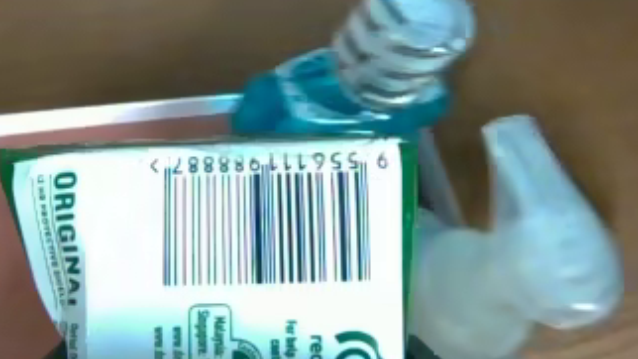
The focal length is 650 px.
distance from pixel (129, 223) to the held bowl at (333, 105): not in this picture
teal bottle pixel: (389, 52)
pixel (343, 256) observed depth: 3.2 inches
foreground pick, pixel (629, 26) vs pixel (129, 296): pixel (129, 296)
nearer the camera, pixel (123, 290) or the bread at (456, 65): not visible
